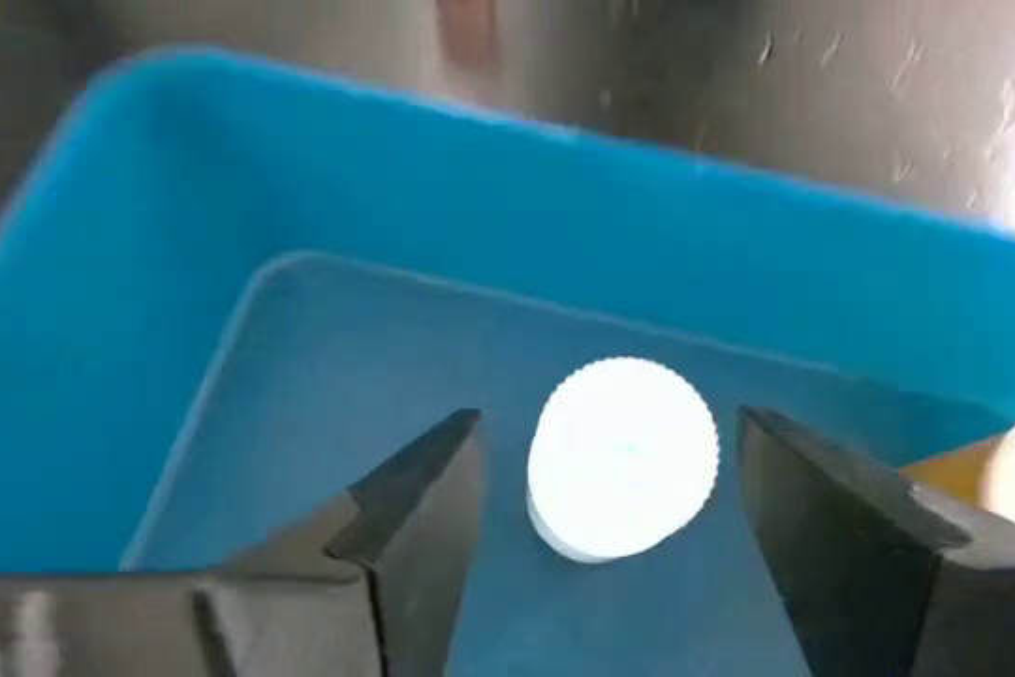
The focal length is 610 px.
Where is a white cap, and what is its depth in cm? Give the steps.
Location: (623, 457)
Opposite edges: (529, 460), (718, 460)
Span in pixels = 718 - 529 = 189 px
Physical span ≈ 3.0 cm
Depth = focal length · physical span / span in pixels = 610 · 3.0 / 189 = 9.7 cm
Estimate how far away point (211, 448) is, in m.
0.146
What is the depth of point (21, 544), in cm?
11.7
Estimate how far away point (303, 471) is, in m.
0.146
